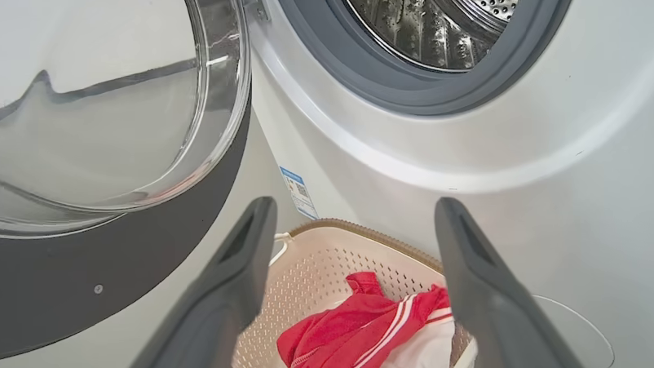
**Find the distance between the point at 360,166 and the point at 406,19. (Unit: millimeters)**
238 mm

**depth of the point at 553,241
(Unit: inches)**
12.4 in

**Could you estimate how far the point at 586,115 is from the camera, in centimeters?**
24.6 cm

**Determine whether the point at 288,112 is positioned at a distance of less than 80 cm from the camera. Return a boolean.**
true

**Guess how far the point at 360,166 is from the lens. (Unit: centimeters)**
46.2 cm

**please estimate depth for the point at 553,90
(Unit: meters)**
0.259 m

